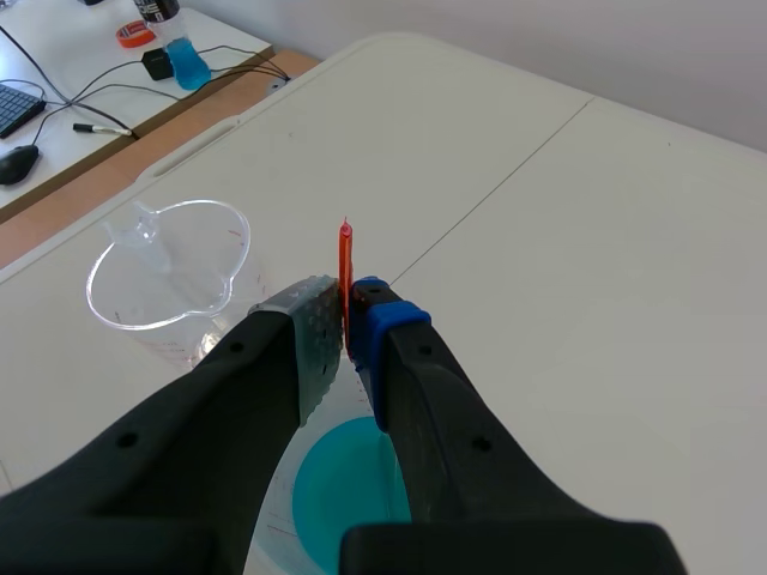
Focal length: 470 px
Quick check: width of the blue solution located at (189, 68)? A rough figure will do.
=> 6 centimeters
How far does the camera sit from the blue solution located at (189, 68)? A rough figure will do.
=> 92 centimeters
